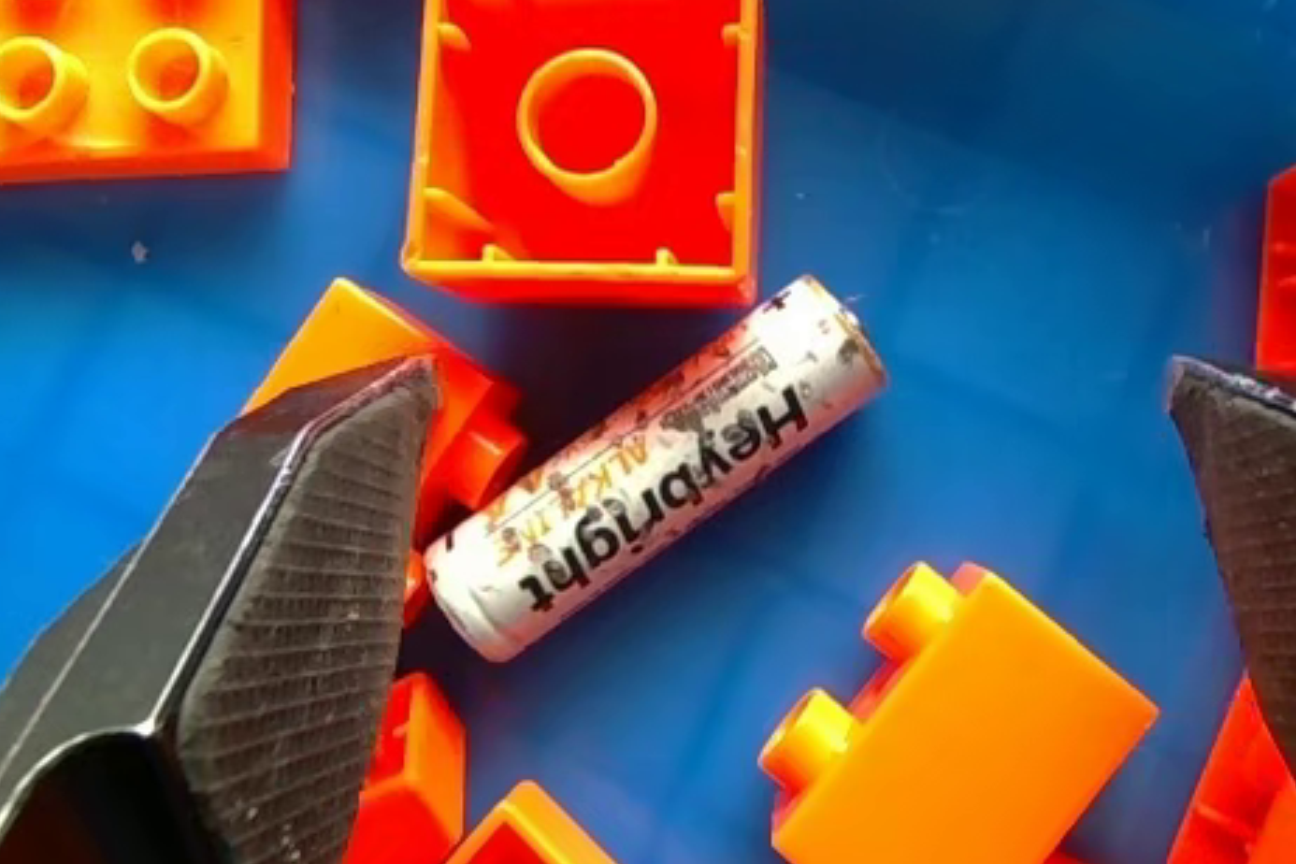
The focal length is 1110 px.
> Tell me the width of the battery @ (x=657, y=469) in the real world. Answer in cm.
It measures about 1.4 cm.
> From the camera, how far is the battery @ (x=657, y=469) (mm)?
Roughly 112 mm from the viewpoint.
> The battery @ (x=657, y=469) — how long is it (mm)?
My estimate is 51 mm.
